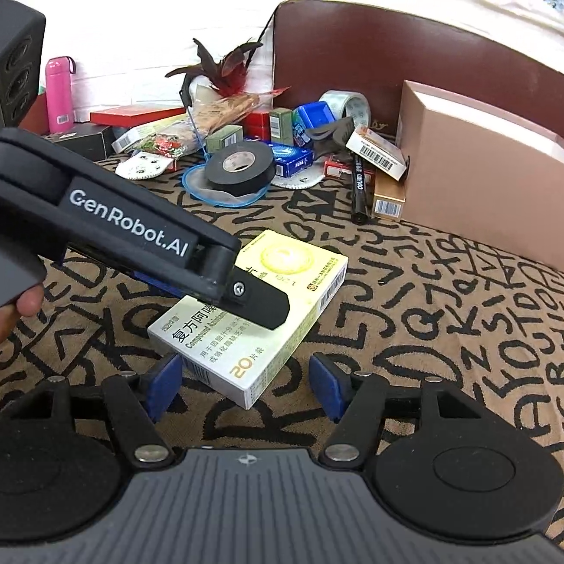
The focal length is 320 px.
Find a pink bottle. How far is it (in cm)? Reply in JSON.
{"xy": [59, 69], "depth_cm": 52.0}
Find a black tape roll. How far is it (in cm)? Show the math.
Pixel: (237, 171)
Edges: (206, 177), (274, 161)
Apparent size = √((274 − 206)² + (177 − 161)²) = 70 px
Actual size ≈ 7.3 cm
Depth = focal length × actual size ÷ apparent size = 320 × 7.3 ÷ 70 = 33.4 cm
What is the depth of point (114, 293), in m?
0.211
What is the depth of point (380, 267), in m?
0.230
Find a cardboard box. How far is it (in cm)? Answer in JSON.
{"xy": [490, 177], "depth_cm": 21.9}
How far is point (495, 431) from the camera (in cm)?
5.2
